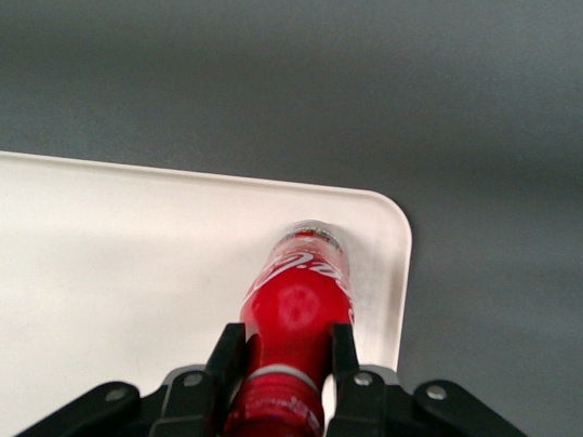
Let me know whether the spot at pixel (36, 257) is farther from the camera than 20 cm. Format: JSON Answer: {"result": true}
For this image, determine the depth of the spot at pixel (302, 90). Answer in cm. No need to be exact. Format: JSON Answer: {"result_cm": 31}
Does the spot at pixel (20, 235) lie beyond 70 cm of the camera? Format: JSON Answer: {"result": false}
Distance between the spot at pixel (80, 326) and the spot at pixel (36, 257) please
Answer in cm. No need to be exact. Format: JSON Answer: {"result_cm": 6}
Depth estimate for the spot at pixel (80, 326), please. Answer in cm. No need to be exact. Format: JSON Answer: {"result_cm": 33}
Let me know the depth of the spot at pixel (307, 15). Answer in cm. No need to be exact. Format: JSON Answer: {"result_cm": 30}
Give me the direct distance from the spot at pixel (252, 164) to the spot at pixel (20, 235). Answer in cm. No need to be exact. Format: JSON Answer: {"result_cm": 19}
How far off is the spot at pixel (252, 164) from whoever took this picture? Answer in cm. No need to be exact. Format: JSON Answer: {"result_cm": 31}
